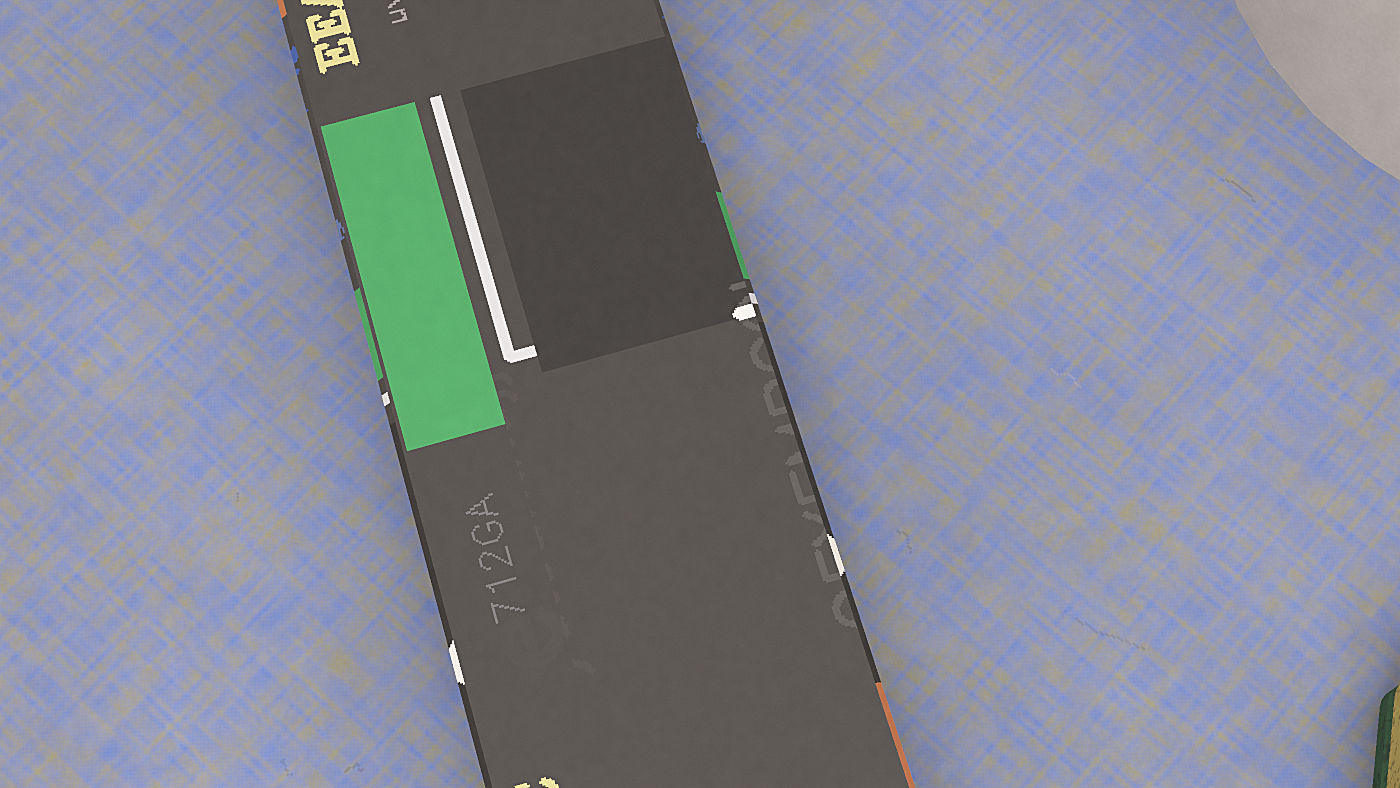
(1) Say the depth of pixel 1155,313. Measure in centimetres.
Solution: 32.9 centimeters.
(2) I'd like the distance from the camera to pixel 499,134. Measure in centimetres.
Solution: 29.6 centimeters.
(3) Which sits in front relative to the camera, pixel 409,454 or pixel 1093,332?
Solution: Pixel 409,454.
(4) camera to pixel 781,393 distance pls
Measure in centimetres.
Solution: 28.5 centimeters.
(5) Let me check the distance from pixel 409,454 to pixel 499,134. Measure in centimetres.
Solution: 4.4 centimeters.
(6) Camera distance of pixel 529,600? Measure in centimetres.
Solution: 27.6 centimeters.
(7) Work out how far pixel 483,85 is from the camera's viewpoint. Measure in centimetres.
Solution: 29.8 centimeters.
